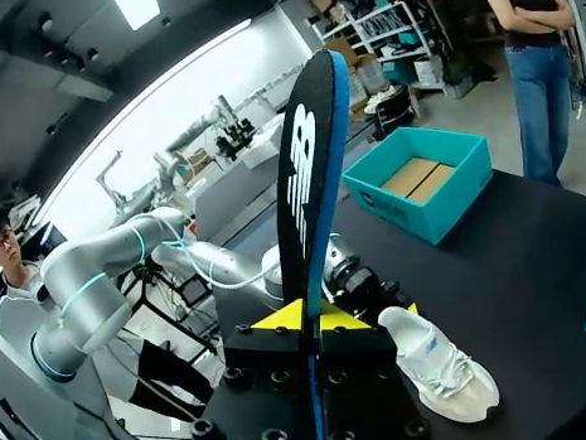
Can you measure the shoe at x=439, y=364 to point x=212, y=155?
The distance is about 4604 mm.

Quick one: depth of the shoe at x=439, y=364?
Approximately 324 mm.

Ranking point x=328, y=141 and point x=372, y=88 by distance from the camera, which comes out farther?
That would be point x=372, y=88.

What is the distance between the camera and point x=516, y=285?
It's 381 mm away.

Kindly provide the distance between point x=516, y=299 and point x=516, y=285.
Somewhere around 32 mm.

